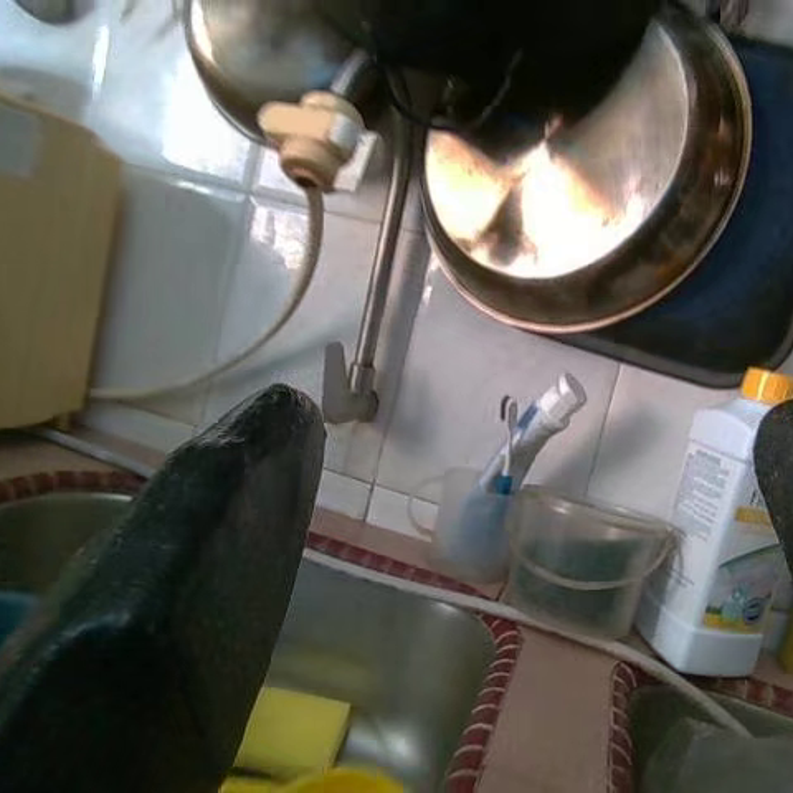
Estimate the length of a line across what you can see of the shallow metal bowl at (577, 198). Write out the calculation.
True span: about 26.4 cm
Opposite edges: (444, 269), (749, 107)
Apparent span = sqrt((749 - 444)^2 + (269 - 107)^2) = 345 px
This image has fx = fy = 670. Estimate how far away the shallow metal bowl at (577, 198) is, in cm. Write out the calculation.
Depth = focal length * true span / apparent span = 670 * 26.4 / 345 = 51.3 cm
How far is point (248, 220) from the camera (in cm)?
64.0
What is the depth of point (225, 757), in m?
0.071
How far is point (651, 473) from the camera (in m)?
0.572
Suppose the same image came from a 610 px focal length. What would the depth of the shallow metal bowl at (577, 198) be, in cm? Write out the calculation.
Depth = focal length * true span / apparent span = 610 * 26.4 / 345 = 46.7 cm
